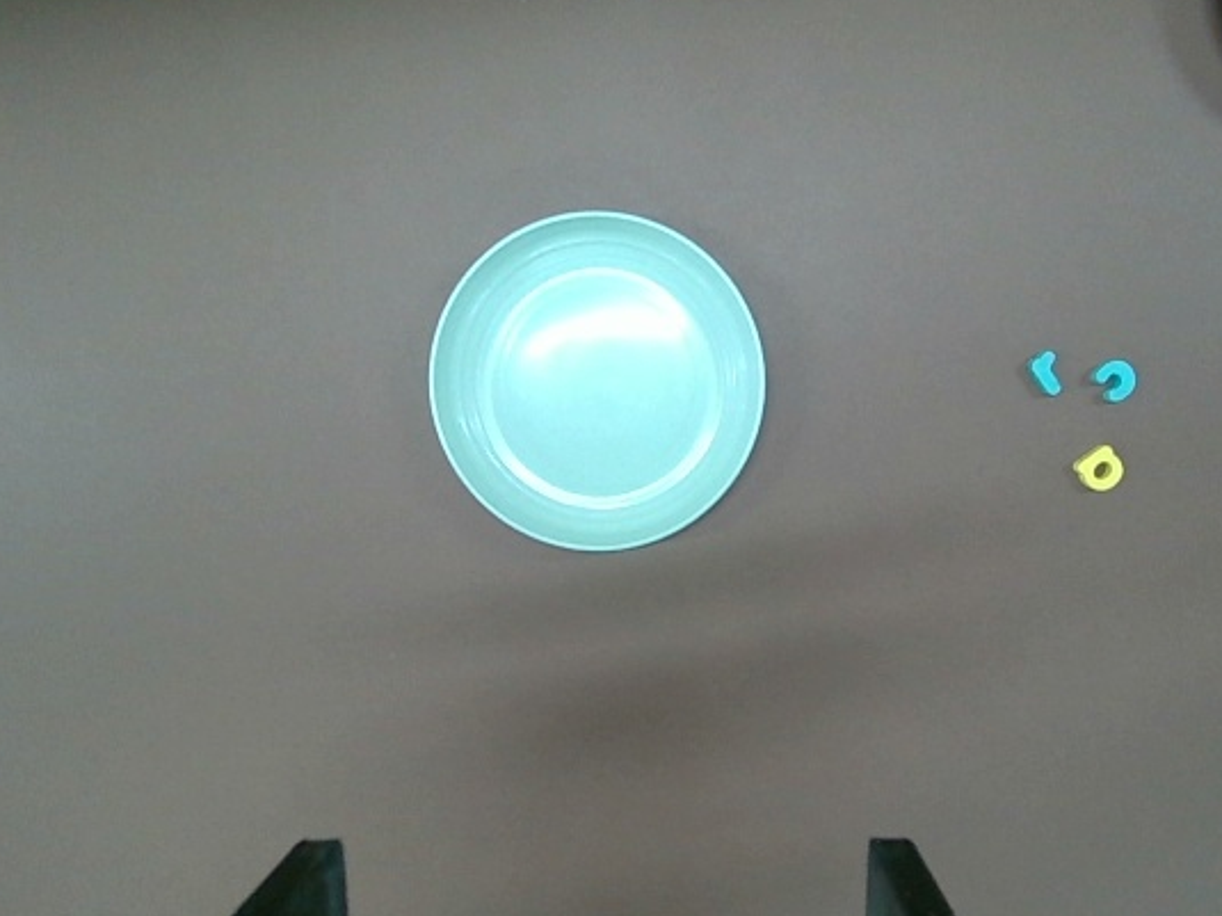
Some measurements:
The green plate is roughly 20 centimeters across.
